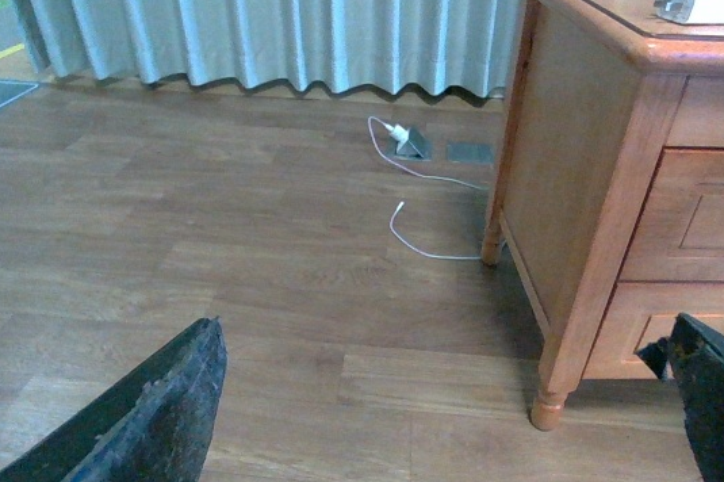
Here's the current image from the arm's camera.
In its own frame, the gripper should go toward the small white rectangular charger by twenty-four centimetres to the right and one centimetre up.
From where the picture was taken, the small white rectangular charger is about forty-two centimetres away.
